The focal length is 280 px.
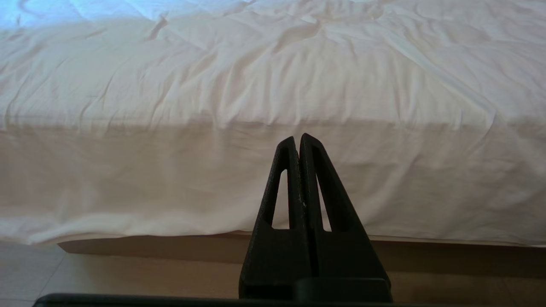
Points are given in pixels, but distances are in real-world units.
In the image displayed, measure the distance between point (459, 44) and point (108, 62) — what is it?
54.3 centimetres

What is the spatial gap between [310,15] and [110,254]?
2.698 feet

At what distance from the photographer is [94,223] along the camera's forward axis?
49.7cm

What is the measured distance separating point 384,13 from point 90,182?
24.55 inches

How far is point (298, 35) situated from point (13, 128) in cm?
44.7

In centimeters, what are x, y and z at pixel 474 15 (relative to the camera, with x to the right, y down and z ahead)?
(38.4, -27.0, 52.2)

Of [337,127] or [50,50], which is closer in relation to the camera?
[337,127]

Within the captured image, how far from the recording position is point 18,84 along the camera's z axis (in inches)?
15.53

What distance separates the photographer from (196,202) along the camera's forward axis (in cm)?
44.7

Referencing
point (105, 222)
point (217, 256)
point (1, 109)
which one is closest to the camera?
point (1, 109)

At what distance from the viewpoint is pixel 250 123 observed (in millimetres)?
356

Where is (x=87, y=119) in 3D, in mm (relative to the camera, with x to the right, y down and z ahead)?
(-253, -52, 372)

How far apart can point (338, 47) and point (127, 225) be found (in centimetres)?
46.5

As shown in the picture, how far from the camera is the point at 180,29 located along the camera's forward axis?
0.51m

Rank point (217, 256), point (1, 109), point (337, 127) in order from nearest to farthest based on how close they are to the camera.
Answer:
1. point (337, 127)
2. point (1, 109)
3. point (217, 256)

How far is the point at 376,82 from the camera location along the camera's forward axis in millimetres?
364

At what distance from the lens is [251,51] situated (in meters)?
0.41

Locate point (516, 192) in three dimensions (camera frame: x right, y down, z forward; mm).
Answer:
(334, 48, 376)

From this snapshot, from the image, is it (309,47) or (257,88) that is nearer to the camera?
(257,88)

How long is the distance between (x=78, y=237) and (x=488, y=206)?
691 millimetres

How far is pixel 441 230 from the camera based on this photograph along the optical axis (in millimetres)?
449

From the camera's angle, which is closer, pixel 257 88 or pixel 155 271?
pixel 257 88

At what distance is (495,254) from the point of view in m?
0.71
